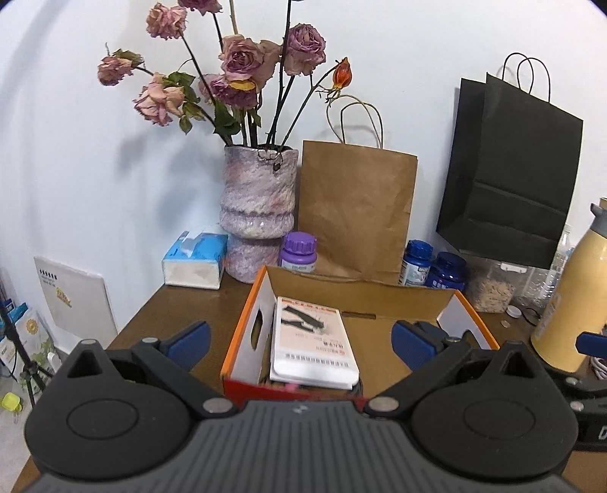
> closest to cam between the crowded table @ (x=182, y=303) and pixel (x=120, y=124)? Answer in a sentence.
It's the crowded table @ (x=182, y=303).
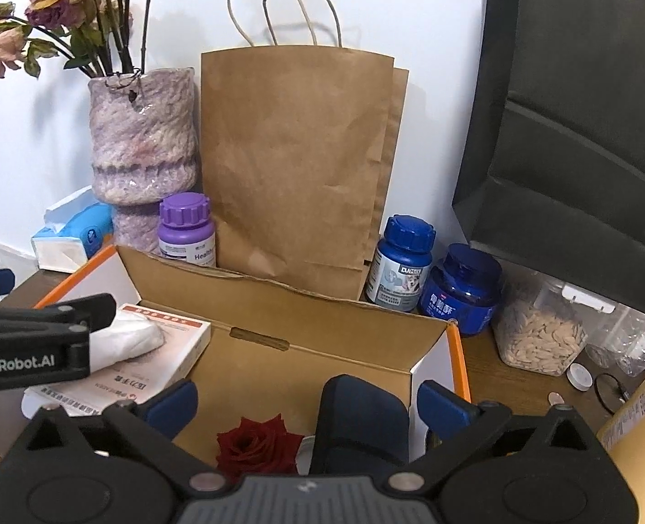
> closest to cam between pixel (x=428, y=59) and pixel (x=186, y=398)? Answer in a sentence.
It's pixel (x=186, y=398).
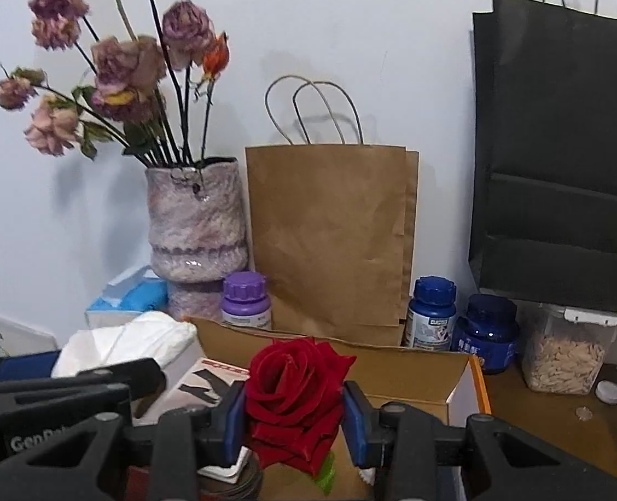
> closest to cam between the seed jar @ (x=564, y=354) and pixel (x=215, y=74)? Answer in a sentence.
It's pixel (x=215, y=74).
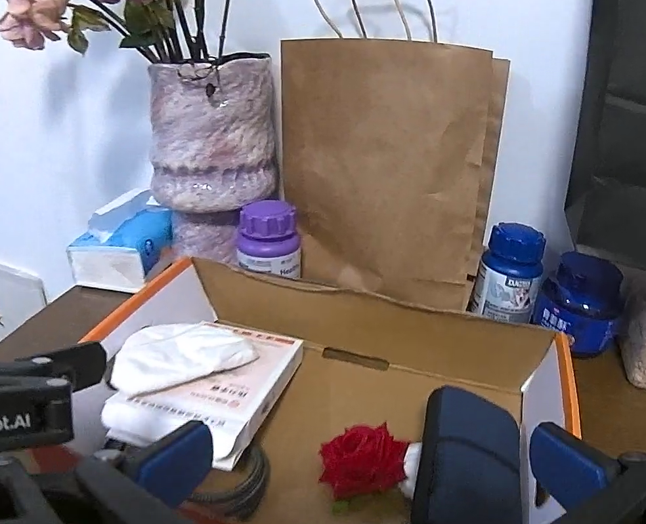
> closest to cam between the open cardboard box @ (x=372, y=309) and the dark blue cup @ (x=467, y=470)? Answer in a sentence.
It's the dark blue cup.
